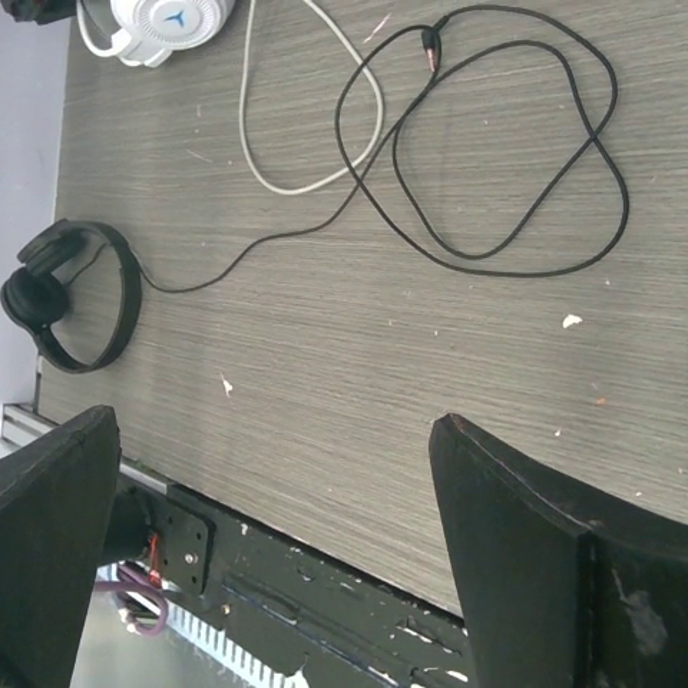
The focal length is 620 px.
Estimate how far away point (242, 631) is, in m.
0.509
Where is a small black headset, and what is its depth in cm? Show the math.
Position in the image: (32, 290)
Edges: (34, 239), (125, 347)
Apparent span = sqrt((125 - 34)^2 + (347 - 239)^2) = 141 px
Actual span: about 14.7 cm
Depth = focal length * actual span / apparent span = 620 * 14.7 / 141 = 64.6 cm
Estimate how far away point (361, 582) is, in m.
0.434
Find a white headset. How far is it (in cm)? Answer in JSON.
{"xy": [134, 29], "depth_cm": 50.1}
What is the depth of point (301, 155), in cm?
47.0
